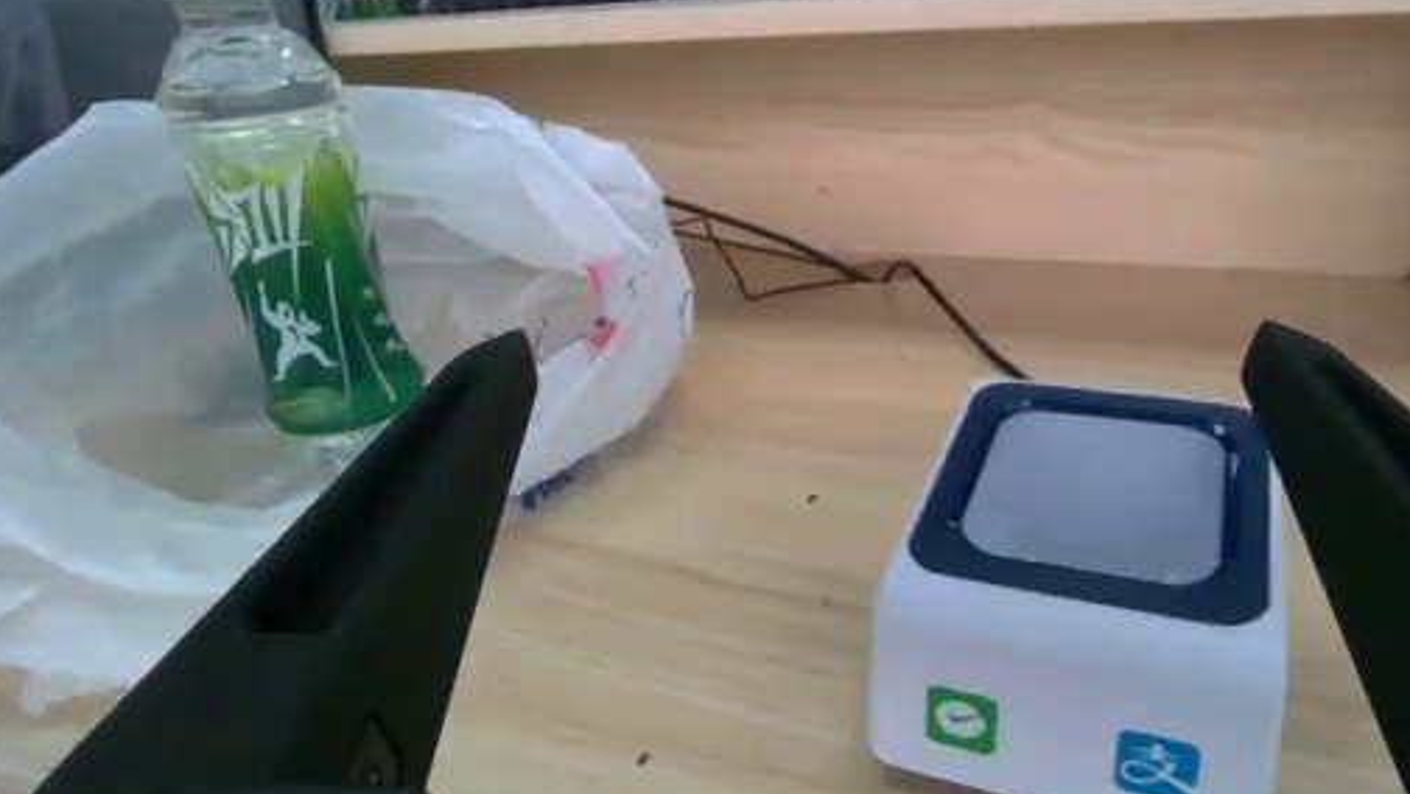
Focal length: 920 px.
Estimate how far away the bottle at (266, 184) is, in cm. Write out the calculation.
Physical size ~ 6.6 cm
Edges: (197, 210), (352, 154)
Apparent size = sqrt((352 - 197)**2 + (210 - 154)**2) = 165 px
Distance from the camera = focal length * physical size / apparent size = 920 * 6.6 / 165 = 36.8 cm
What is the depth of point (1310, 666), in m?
0.278
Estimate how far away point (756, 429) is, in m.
0.431
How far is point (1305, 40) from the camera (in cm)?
51.3
